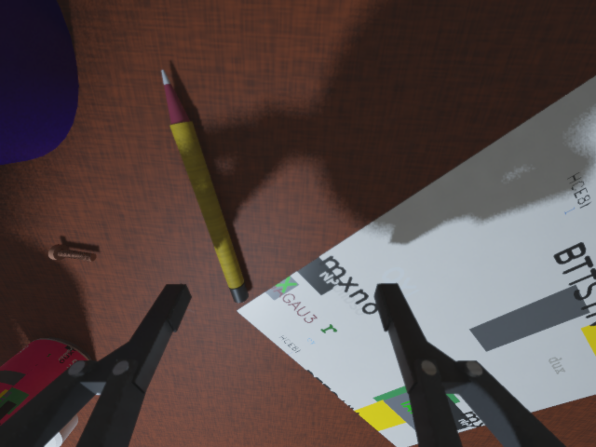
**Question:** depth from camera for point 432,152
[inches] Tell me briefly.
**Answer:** 4.4 inches, roughly.

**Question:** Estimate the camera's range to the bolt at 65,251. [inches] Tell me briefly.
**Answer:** It's 5.8 inches away.

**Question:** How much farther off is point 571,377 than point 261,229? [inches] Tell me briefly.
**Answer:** The gap is 1.2 inches.

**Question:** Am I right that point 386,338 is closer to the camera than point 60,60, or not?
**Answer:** Nope.

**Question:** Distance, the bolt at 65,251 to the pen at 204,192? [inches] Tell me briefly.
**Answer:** About 4.1 inches apart.

